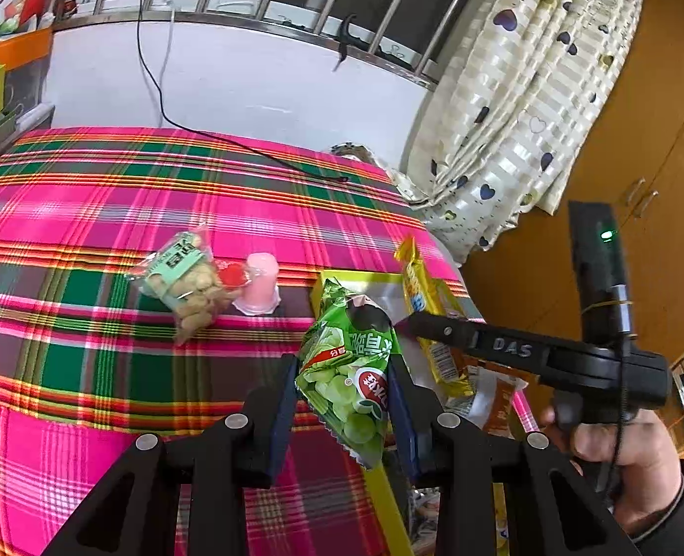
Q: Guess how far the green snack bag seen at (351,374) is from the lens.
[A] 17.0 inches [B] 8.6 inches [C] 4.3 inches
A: C
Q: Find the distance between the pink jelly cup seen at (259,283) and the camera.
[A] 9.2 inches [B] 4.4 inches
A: A
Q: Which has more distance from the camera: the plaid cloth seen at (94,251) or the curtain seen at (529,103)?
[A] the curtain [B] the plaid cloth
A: A
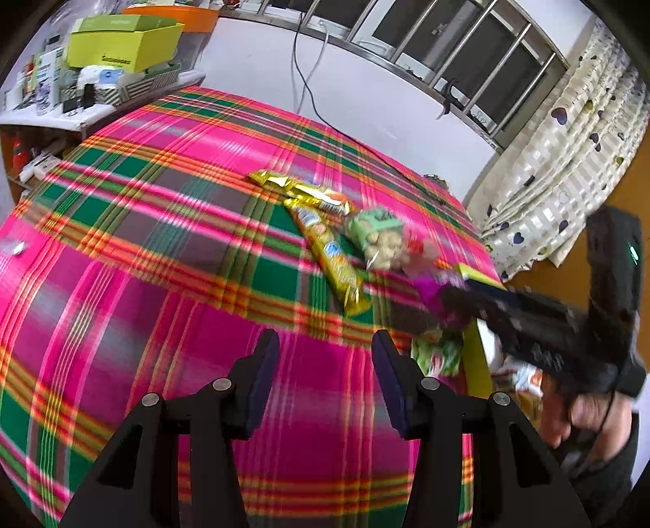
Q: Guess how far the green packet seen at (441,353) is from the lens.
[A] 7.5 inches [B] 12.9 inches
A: A
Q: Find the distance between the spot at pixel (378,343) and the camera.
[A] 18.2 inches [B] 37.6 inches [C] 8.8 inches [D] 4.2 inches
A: D
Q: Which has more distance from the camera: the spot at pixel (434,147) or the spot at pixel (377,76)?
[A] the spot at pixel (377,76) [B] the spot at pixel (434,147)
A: B
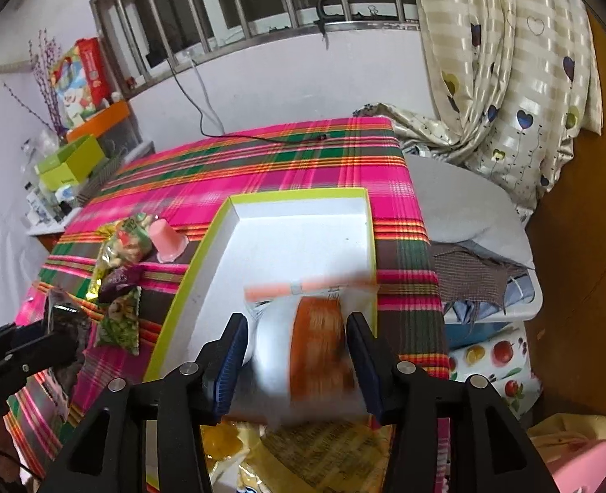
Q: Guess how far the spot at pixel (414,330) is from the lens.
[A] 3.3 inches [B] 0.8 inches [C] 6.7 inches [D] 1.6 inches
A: C
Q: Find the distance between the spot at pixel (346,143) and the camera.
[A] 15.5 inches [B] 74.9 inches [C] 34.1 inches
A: A
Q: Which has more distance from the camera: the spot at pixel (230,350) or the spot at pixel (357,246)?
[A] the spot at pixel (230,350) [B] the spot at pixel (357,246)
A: B
